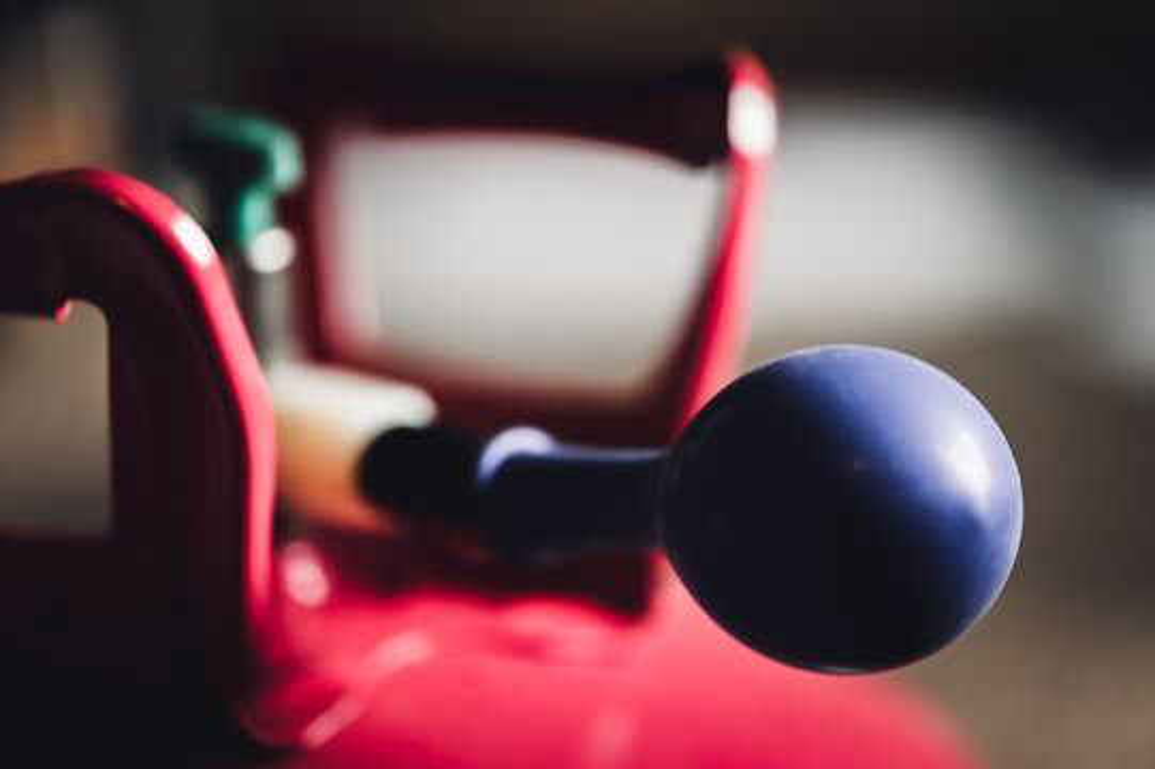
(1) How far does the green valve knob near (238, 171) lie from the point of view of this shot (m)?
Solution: Around 0.41 m.
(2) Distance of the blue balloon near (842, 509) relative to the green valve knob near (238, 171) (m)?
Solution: That's roughly 0.20 m.
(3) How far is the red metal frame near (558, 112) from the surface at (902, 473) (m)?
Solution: They're about 0.20 m apart.
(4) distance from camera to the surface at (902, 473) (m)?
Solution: I'd estimate 0.28 m.
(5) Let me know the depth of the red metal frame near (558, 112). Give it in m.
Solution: 0.45 m or so.
